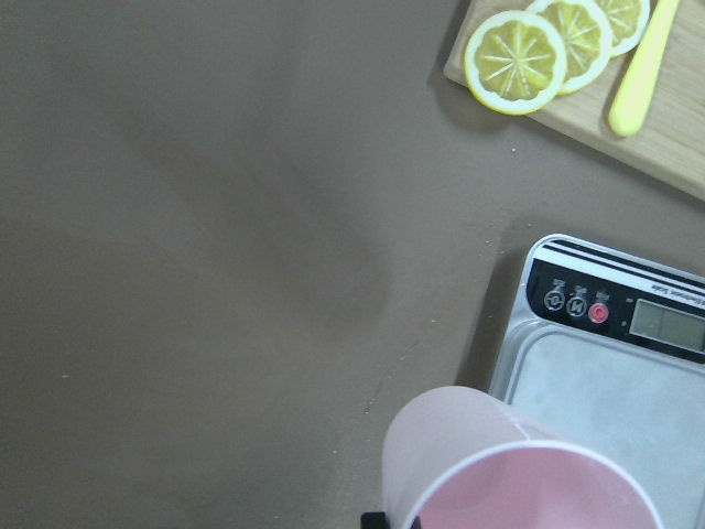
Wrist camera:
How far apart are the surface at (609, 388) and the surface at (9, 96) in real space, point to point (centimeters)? 37.1 centimeters
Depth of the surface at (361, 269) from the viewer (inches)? 12.1 inches
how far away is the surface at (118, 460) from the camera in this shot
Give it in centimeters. 28.9 centimeters
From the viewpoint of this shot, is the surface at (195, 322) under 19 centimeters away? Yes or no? no
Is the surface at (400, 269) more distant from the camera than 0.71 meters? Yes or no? no
